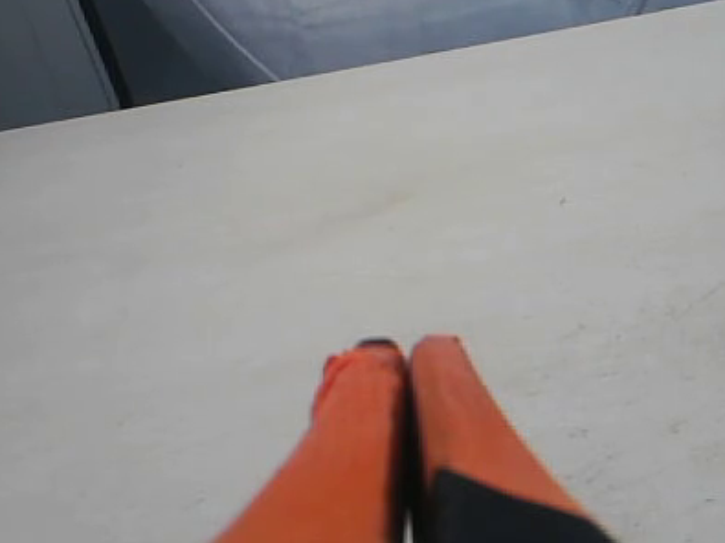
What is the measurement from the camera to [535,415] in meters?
0.379

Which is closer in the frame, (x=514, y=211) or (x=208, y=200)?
(x=514, y=211)

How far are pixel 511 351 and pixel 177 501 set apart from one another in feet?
0.508

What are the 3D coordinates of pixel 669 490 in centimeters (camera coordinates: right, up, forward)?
(11.2, -7.9, 34.0)

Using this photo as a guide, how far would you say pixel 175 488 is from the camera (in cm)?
38.9

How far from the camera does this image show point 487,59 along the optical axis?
681mm

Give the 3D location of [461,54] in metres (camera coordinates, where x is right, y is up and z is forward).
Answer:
(0.079, 0.172, 0.701)

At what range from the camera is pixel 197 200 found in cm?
58.2

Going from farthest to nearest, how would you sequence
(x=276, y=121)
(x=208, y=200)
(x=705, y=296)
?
(x=276, y=121) > (x=208, y=200) > (x=705, y=296)

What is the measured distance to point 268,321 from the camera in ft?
1.523

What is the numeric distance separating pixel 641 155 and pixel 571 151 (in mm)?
42

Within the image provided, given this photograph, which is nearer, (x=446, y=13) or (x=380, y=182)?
(x=380, y=182)

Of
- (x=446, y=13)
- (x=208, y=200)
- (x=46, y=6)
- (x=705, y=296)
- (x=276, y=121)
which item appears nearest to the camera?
(x=705, y=296)

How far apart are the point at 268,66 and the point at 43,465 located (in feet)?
1.539

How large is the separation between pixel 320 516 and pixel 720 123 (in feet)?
1.697

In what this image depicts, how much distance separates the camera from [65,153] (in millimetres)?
682

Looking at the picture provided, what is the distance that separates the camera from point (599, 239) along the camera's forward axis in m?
0.465

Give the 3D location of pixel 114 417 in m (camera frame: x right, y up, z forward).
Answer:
(-0.113, -0.066, 0.431)

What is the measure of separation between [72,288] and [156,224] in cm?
6.7

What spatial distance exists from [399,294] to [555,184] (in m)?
0.124

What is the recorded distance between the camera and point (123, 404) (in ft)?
1.434

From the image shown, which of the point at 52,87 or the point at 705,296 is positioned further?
the point at 52,87

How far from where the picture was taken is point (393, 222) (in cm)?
51.6
